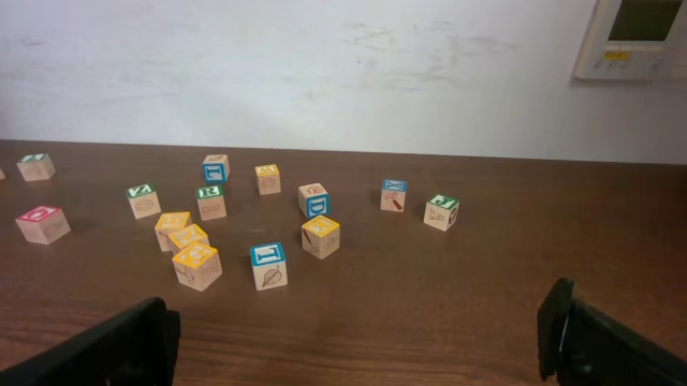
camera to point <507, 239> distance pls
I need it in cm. 40.8
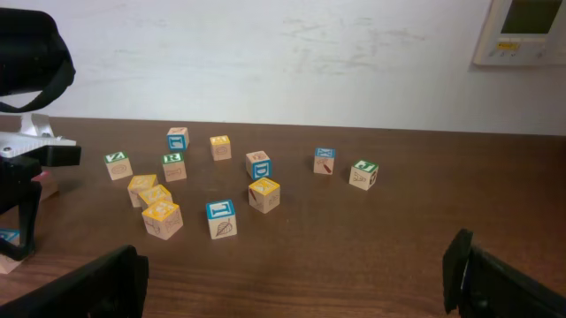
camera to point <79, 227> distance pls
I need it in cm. 34.7
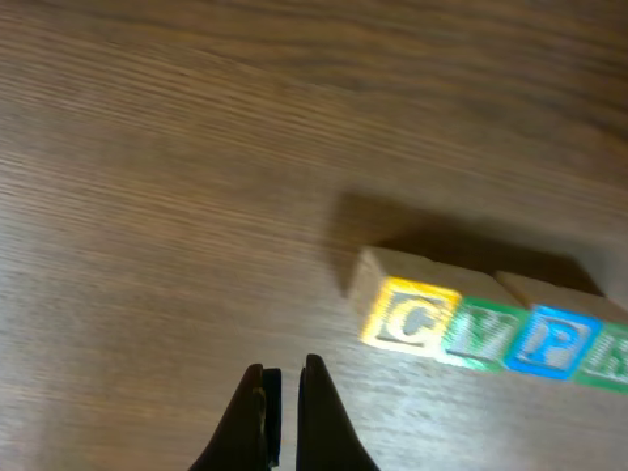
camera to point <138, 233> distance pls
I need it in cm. 16.7
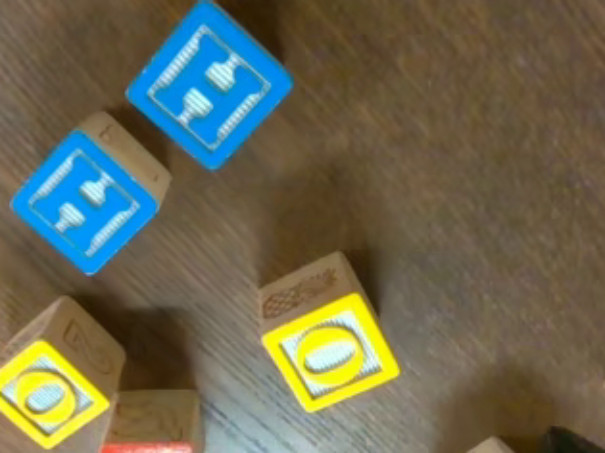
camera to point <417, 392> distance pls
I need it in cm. 22.3
